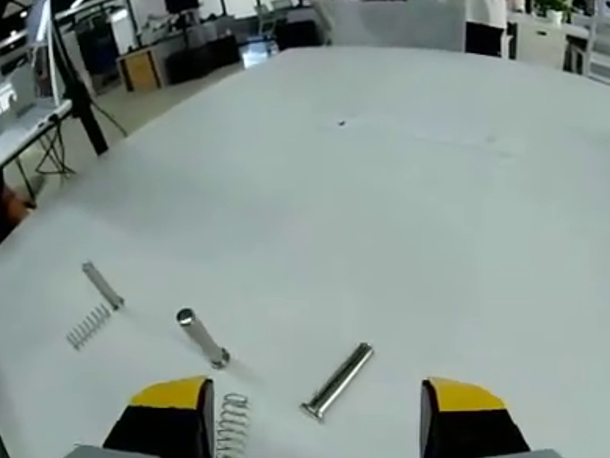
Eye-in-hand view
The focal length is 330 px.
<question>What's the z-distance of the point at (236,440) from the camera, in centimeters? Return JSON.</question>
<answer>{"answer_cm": 17}</answer>
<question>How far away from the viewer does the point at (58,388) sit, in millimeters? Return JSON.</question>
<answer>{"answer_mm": 207}</answer>
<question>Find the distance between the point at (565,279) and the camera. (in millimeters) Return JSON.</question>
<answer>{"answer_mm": 211}</answer>
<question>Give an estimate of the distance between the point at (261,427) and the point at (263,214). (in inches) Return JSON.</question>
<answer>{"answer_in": 8}</answer>
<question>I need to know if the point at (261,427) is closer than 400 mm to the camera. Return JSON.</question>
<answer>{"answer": true}</answer>
